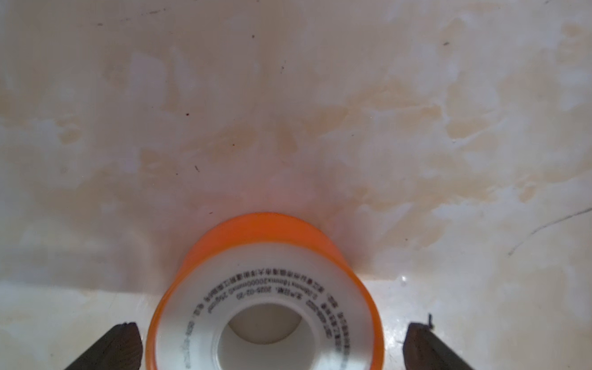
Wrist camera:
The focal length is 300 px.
(1) How far does the spot at (387,163) lie from the point of view of this shot? Answer in centimetres. Digits only.
Solution: 10.7
(2) Determine whether the spot at (553,172) is located at a distance greater than 4.8cm from the camera. Answer yes or no.
Solution: yes
(3) Say whether the spot at (167,4) is located less than 20cm from the camera that shot this. Answer yes or no.
Solution: yes
